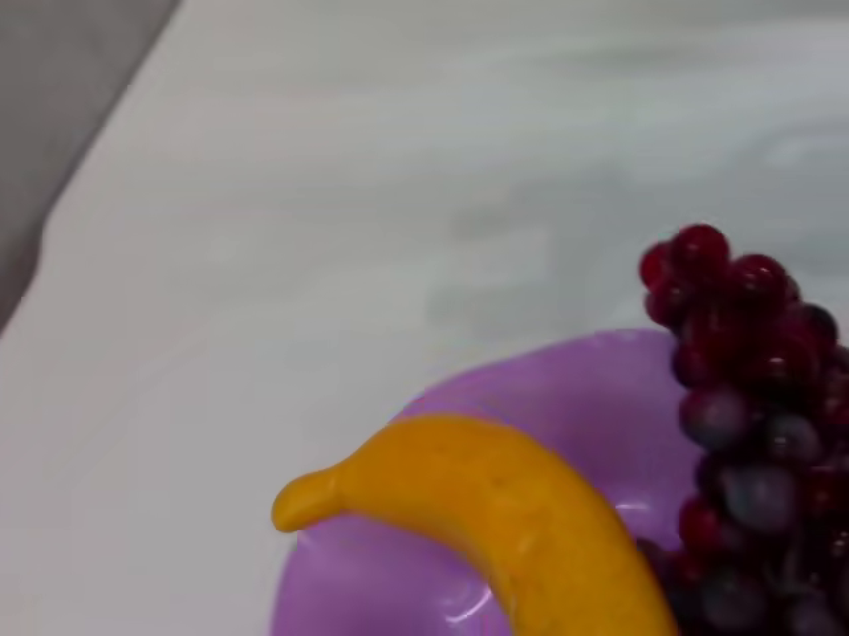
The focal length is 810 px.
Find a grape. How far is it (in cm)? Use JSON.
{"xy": [759, 490], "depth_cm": 21.5}
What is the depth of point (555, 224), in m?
0.440
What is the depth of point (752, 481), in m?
0.217
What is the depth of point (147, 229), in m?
0.558
